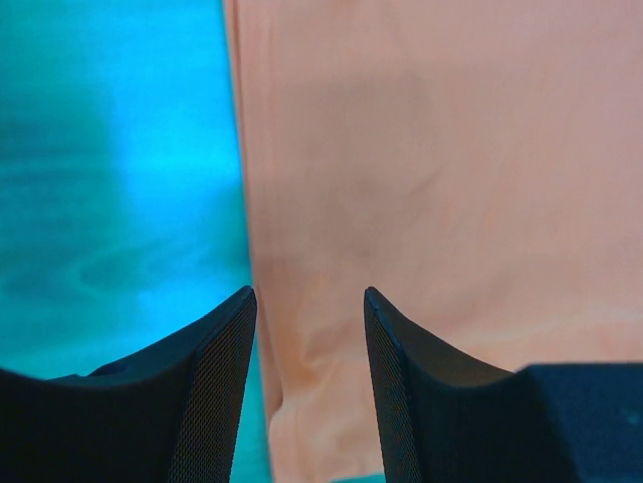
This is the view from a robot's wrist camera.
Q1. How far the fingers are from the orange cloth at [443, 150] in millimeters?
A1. 102

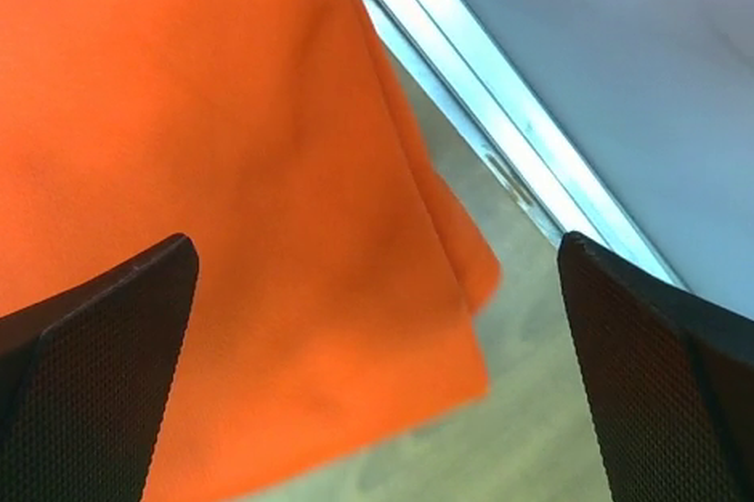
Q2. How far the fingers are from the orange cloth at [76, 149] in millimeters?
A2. 89

